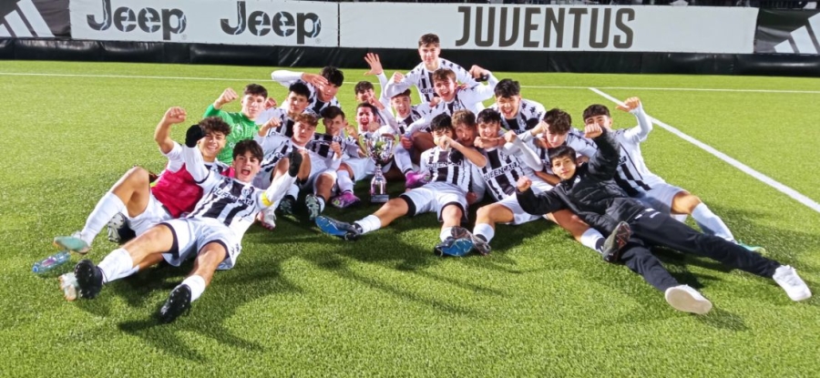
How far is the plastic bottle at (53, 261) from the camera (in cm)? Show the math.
Edge pixels: (32, 271), (70, 253)
Real size ≈ 25.3 cm
Size in pixels = sqrt((70 - 32)^2 + (271 - 253)^2) = 42 px
Focal length ≈ 570 px
Depth = focal length * real size / size in pixels = 570 * 25.3 / 42 = 343.4 cm
